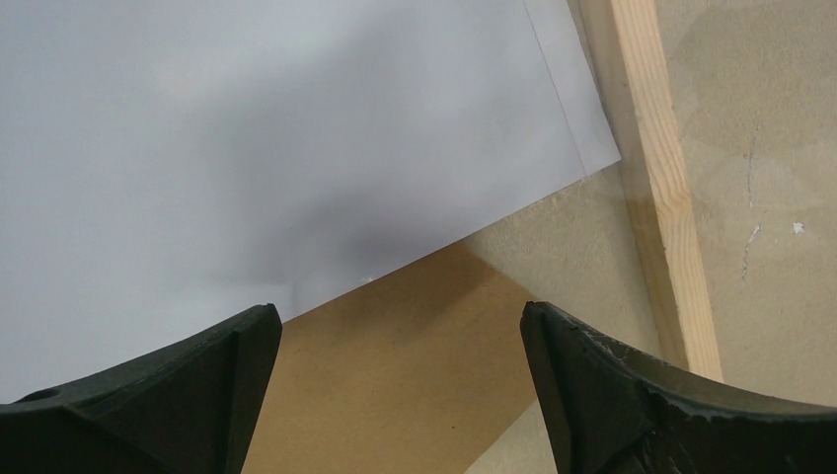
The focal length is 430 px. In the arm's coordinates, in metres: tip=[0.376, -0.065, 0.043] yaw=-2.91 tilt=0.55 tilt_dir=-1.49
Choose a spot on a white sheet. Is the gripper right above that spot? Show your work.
White sheet: pixel (260, 145)
Going straight down, the gripper lands at: (399, 283)
Gap right in the image ≈ -0.050 m
Gap up in the image ≈ 0.055 m
Image right, in the arm's axes = (cos(yaw), sin(yaw)) = (cos(-2.91), sin(-2.91)) = (-0.973, -0.230)
Image up, in the arm's axes = (-sin(yaw), cos(yaw)) = (0.230, -0.973)
Move = gap right × image right + gap up × image up = -0.050 × (-0.973, -0.230) + 0.055 × (0.230, -0.973) = (0.061, -0.042) m
Target = tip + move = (0.376, -0.065) + (0.061, -0.042) = (0.437, -0.107) m
Length of the move = √(0.061² + (-0.042)²) = 0.074 m
Lined up (within 0.02 m)? 0.074 ≥ 0.02, so no
